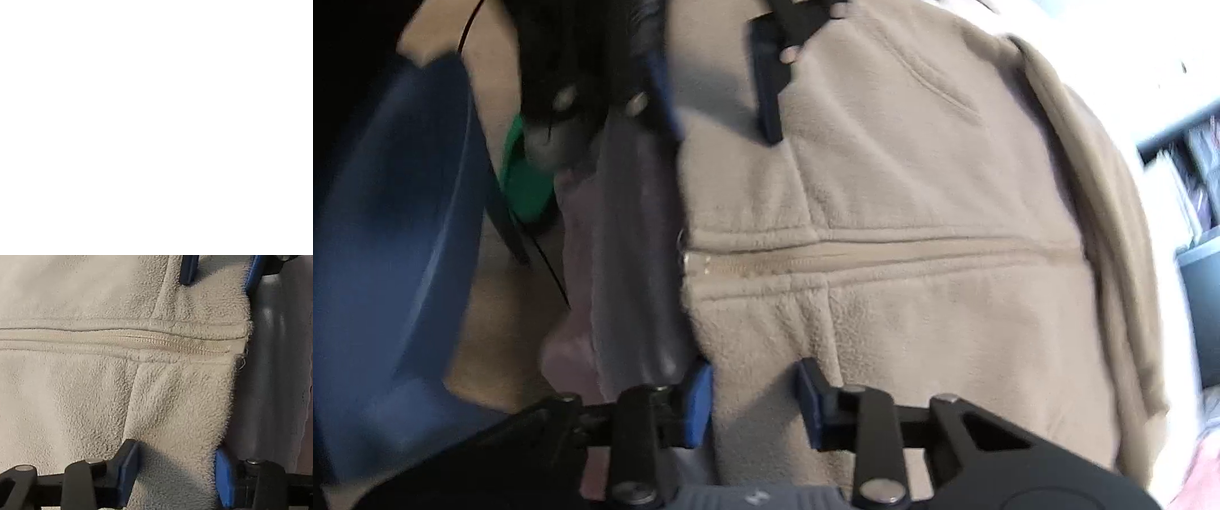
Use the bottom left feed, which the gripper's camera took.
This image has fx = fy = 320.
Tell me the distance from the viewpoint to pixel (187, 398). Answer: 6.2 inches.
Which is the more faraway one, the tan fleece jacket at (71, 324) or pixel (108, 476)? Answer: The tan fleece jacket at (71, 324).
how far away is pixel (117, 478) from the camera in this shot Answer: 4.1 inches.
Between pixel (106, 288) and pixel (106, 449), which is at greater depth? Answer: Pixel (106, 288).
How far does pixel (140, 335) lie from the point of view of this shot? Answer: 7.2 inches.
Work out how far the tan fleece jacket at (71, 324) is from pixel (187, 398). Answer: 4.3 inches.
